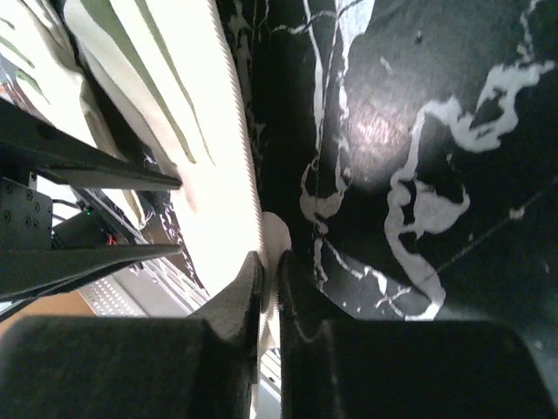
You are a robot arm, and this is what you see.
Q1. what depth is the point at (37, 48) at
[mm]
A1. 260 millimetres

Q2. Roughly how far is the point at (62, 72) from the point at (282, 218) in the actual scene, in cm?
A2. 18.4 centimetres

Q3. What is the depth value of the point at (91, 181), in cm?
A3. 19.7 centimetres

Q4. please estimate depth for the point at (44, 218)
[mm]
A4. 205 millimetres

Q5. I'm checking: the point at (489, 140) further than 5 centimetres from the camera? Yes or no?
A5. Yes

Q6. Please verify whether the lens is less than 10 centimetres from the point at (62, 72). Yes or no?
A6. No

